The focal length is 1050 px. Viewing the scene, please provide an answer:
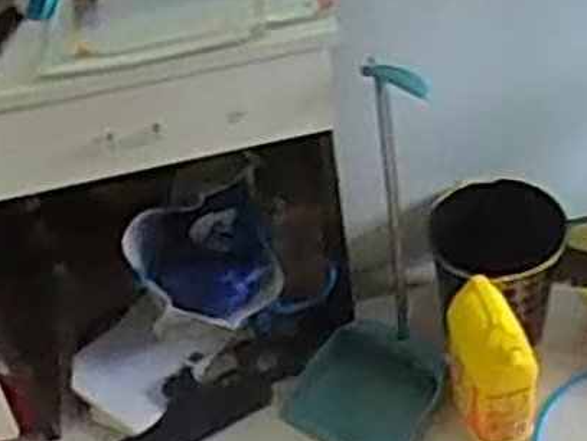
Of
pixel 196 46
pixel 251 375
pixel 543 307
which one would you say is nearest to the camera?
pixel 196 46

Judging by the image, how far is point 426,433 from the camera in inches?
67.15

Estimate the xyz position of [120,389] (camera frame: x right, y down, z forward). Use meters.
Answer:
(-0.297, 0.293, 1.830)

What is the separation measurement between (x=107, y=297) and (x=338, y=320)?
1.561ft

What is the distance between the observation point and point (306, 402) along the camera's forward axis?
68.21 inches

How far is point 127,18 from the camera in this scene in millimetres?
1297

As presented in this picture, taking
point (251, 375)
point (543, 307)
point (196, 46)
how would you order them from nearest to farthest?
point (196, 46) → point (543, 307) → point (251, 375)

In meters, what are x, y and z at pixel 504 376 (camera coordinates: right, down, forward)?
(0.302, 0.224, 1.478)

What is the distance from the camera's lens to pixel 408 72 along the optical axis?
1324 mm

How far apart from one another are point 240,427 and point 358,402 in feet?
0.662

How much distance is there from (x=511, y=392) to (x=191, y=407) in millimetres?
557

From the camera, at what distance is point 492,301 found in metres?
1.537

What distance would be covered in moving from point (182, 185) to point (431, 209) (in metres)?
0.405

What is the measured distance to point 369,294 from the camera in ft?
5.800

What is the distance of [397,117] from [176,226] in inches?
18.49

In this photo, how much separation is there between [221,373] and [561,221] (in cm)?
63.0

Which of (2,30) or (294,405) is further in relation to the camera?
(294,405)

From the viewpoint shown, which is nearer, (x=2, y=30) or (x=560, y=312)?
(x=2, y=30)

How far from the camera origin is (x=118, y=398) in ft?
5.995

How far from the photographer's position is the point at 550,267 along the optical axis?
1.572 metres

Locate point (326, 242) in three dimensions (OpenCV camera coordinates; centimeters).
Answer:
(5.5, 3.7, 171.6)

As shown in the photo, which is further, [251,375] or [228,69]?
[251,375]

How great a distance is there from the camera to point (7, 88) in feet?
4.296
